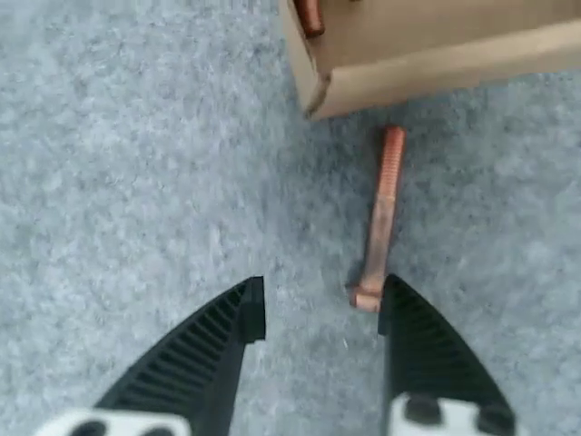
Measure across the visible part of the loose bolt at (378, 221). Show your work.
Physical span ≈ 7.5 cm
Opposite edges: (364, 309), (394, 127)
Span in pixels = √((394 - 364)² + (309 - 127)²) = 184 px
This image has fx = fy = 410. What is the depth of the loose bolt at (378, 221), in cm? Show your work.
Distance = focal length · physical span / span in pixels = 410 · 7.5 / 184 = 16.7 cm
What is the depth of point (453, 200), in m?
0.175
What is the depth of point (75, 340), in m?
0.179
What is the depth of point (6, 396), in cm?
18.1
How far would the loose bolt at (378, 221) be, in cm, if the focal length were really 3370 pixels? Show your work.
Distance = focal length · physical span / span in pixels = 3370 · 7.5 / 184 = 137.4 cm
